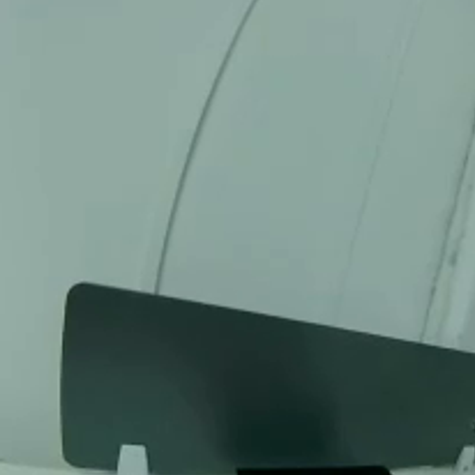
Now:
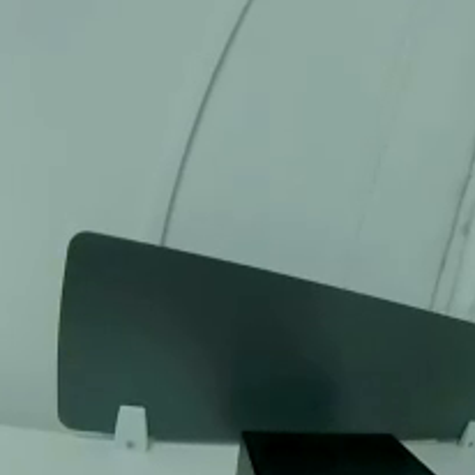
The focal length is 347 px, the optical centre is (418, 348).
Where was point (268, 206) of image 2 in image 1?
[258, 246]
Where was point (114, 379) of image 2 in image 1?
[114, 420]
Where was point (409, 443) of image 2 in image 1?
[401, 474]
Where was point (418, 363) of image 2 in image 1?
[409, 393]
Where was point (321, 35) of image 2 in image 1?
[304, 76]
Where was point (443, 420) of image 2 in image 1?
[436, 448]
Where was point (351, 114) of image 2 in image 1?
[336, 152]
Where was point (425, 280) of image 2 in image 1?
[415, 309]
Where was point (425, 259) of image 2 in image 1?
[414, 289]
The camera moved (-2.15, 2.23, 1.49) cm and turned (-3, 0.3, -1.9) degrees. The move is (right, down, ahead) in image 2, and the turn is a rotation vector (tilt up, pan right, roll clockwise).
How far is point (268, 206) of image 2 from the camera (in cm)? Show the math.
In image 1: (258, 246)
Lens distortion: too large to triangulate
Estimated depth ≈ 49.8 cm
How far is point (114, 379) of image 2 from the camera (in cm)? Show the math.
In image 1: (114, 420)
Lens distortion: too large to triangulate
Estimated depth ≈ 33.0 cm
